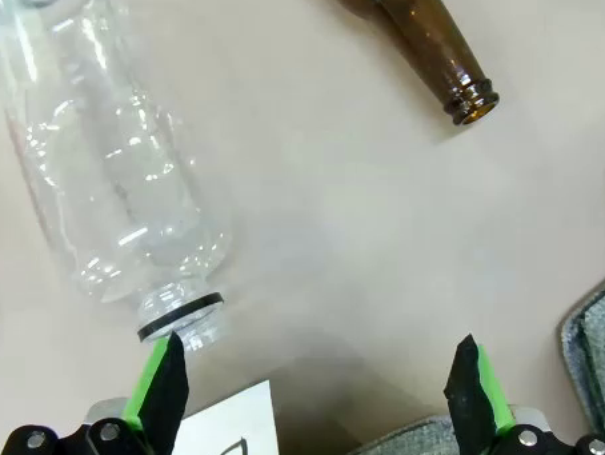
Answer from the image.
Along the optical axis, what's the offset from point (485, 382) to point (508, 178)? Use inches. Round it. Roughly 5 inches
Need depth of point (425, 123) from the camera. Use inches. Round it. Roughly 10 inches
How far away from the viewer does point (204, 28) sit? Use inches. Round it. Roughly 10 inches
